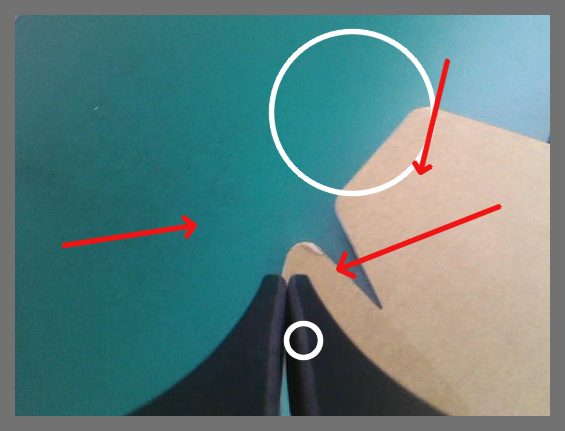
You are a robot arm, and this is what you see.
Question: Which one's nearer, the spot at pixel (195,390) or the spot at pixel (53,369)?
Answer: spot at pixel (195,390)

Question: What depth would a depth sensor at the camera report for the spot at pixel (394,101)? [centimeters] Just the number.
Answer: 46.0

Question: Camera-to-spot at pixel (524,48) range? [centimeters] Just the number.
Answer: 44.2

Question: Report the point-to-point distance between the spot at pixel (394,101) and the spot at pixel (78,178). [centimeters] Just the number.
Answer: 36.6

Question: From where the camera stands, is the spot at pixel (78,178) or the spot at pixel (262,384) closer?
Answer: spot at pixel (262,384)

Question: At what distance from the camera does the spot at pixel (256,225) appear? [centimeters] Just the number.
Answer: 44.2

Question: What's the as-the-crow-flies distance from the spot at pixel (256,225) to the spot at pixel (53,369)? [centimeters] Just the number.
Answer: 25.3

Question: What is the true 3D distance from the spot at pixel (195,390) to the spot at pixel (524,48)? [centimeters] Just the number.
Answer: 50.1

